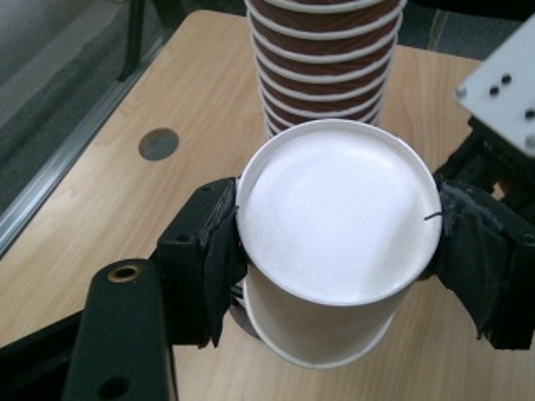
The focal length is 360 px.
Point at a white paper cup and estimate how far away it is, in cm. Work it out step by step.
Location: (336, 191)
Edges: (243, 243), (435, 243)
Size in the image = 435 − 243 = 192 px
Physical size ≈ 4.7 cm
Distance = focal length × physical size ÷ size in the image = 360 × 4.7 ÷ 192 = 8.8 cm
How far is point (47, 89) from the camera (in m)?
1.442
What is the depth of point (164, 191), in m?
0.407
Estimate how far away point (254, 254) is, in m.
0.088
